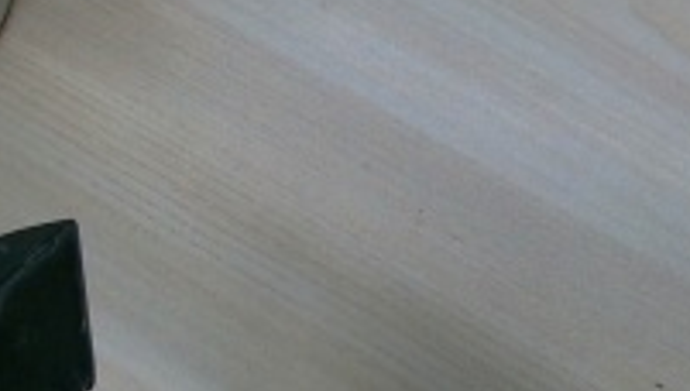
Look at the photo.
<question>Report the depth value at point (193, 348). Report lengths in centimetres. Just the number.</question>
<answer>16.6</answer>
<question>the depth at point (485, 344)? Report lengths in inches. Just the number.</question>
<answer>6.4</answer>
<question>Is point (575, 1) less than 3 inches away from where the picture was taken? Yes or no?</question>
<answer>No.</answer>
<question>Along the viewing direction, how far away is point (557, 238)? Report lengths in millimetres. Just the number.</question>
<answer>168</answer>
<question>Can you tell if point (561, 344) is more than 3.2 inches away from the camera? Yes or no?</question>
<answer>Yes.</answer>
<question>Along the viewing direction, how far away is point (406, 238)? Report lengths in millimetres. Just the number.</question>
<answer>170</answer>
